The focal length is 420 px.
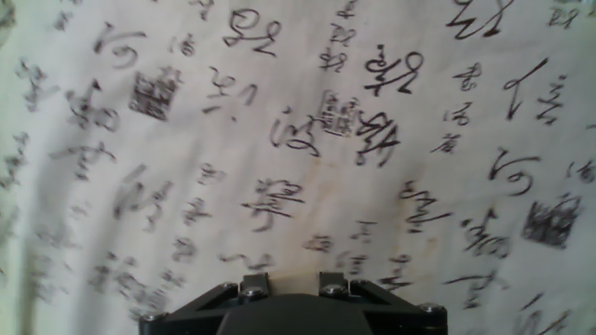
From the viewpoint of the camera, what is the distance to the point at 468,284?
307 mm

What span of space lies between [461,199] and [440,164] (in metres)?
0.030

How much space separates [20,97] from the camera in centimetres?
32.0

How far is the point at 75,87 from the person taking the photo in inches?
12.48

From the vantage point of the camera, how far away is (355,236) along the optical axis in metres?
0.311

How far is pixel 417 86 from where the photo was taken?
31.1 centimetres

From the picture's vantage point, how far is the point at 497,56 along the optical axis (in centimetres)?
30.4

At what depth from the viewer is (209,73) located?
314 mm

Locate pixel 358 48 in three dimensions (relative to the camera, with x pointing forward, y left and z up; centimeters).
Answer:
(31.3, -4.3, 8.5)

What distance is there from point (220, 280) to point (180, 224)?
5.1 cm

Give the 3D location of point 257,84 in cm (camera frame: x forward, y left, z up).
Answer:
(31.4, 3.2, 5.9)

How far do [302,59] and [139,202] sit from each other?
0.534 feet

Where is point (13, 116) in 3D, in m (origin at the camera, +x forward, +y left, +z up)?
(0.320, 0.218, 0.036)

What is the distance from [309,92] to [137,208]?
0.156 metres

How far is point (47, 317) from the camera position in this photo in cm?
31.7

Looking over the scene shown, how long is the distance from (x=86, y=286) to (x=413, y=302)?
24.4 cm

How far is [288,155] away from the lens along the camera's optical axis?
1.029 feet

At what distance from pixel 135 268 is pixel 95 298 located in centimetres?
3.7
